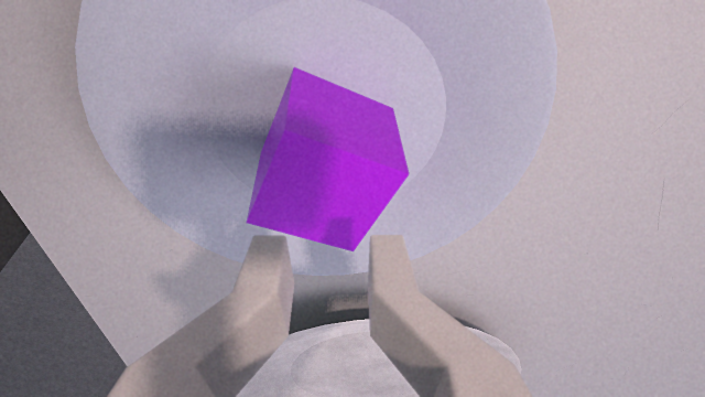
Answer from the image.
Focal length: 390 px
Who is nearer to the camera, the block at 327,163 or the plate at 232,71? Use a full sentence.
Checking the block at 327,163 against the plate at 232,71, the one with less depth is the block.

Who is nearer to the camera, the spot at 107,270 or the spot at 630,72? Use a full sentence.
Checking the spot at 107,270 against the spot at 630,72, the one with less depth is the spot at 630,72.

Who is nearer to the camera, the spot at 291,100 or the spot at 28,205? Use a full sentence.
Checking the spot at 291,100 against the spot at 28,205, the one with less depth is the spot at 291,100.

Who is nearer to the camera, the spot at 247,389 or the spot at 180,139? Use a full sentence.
Checking the spot at 247,389 against the spot at 180,139, the one with less depth is the spot at 180,139.

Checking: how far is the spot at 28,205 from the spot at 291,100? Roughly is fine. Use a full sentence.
The 3D distance between the spot at 28,205 and the spot at 291,100 comes to 0.18 metres.

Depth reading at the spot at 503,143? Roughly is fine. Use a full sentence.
From the viewpoint of this photo, the spot at 503,143 is 0.19 metres away.

